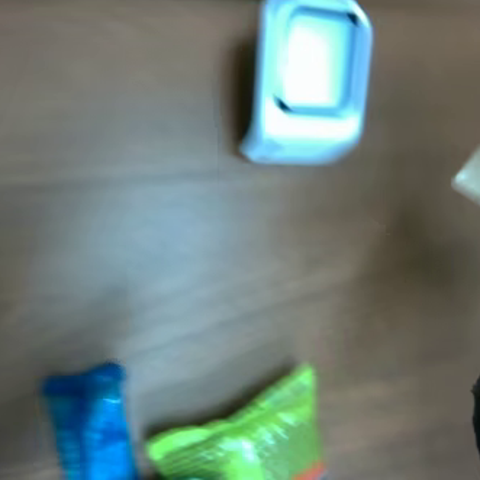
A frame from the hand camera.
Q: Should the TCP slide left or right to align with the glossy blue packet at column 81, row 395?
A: Left
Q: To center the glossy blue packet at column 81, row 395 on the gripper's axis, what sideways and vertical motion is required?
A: 10.3 centimeters left and 19.4 centimeters down
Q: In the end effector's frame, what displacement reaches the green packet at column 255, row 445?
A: 2.6 centimeters right, 24.6 centimeters down and 17.9 centimeters forward
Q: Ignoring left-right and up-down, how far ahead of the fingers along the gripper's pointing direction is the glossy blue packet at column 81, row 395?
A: Approximately 18.1 centimeters
